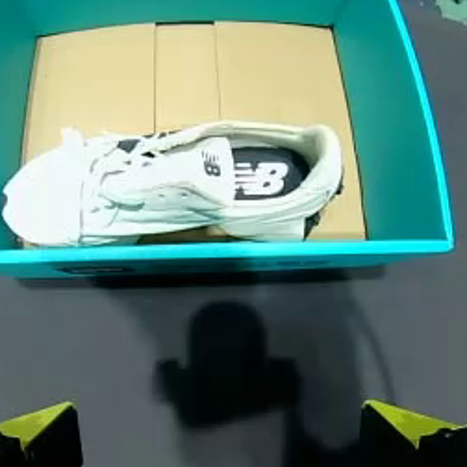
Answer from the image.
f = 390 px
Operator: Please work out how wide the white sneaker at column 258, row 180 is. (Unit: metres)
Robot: 0.072 m.
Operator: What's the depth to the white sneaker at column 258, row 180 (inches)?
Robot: 13.1 in.
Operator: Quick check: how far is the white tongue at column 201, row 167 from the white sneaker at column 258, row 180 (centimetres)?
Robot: 6.7 cm.
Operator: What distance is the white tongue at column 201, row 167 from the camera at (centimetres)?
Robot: 28.5 cm.
